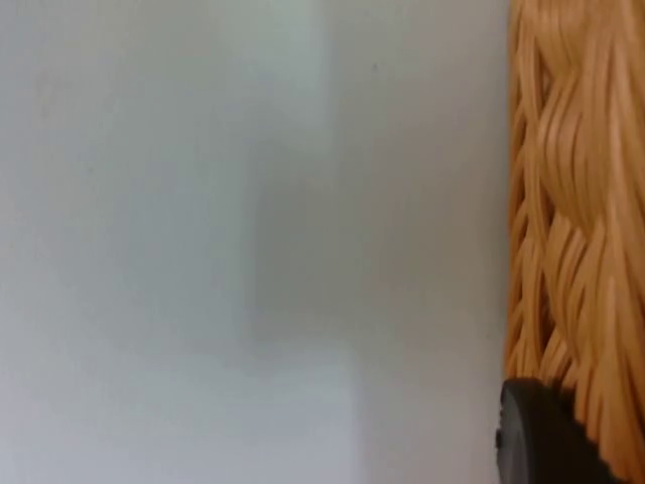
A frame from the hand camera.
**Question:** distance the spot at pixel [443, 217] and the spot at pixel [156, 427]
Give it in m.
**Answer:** 0.083 m.

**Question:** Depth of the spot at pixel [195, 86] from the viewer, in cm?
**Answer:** 12.7 cm.

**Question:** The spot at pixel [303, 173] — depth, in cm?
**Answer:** 13.7 cm.

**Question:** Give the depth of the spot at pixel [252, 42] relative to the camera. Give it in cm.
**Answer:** 12.8 cm.

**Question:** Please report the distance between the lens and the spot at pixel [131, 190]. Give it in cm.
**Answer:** 12.9 cm.

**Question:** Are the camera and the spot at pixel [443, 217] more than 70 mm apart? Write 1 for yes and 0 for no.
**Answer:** 1

